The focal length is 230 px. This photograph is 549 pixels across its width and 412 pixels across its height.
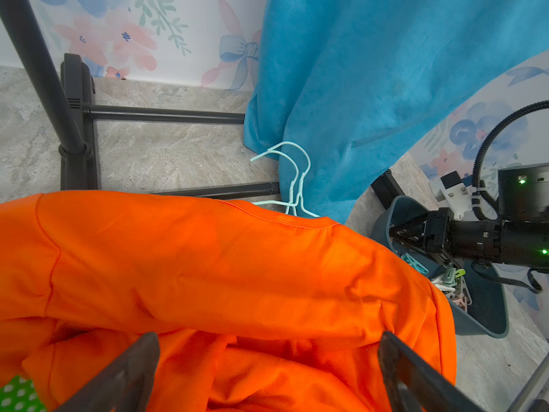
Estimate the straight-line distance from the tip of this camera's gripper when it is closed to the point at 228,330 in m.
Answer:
0.113

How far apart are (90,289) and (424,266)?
21.04 inches

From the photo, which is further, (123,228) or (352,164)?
(352,164)

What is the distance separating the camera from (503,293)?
419 millimetres

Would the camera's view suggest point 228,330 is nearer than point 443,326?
Yes

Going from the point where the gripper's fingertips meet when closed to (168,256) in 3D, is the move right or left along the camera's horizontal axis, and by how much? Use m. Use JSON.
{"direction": "left", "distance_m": 0.086}

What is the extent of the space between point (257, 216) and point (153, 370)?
6.83 inches

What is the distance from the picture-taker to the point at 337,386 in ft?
0.771

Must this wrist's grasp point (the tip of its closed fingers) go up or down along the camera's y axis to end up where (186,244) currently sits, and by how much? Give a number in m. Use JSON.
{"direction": "up", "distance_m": 0.020}

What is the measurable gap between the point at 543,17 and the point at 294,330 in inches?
12.68

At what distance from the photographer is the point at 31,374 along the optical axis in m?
0.139

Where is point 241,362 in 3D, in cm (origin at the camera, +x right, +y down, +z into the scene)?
(-3.2, 14.1, 21.9)

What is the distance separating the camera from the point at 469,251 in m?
0.343

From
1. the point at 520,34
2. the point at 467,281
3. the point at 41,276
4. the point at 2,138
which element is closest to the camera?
the point at 41,276

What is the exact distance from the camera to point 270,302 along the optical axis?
0.205m

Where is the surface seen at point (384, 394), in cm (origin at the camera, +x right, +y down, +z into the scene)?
(11.2, 18.1, 23.6)

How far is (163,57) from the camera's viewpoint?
17.81 inches

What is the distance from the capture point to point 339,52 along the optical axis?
1.036ft

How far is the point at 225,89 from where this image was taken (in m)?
0.553

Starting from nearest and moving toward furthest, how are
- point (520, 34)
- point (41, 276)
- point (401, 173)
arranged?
1. point (41, 276)
2. point (520, 34)
3. point (401, 173)

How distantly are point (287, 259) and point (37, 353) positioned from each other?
200 mm

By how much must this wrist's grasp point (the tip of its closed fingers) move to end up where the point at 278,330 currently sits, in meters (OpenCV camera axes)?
(0.005, 0.051, 0.108)

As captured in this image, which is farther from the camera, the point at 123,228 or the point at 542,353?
the point at 542,353

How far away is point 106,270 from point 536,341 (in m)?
0.776

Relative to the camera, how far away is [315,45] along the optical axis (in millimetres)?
349

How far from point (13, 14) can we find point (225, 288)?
0.258m

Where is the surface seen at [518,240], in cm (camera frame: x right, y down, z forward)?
(31.2, 4.2, 30.1)
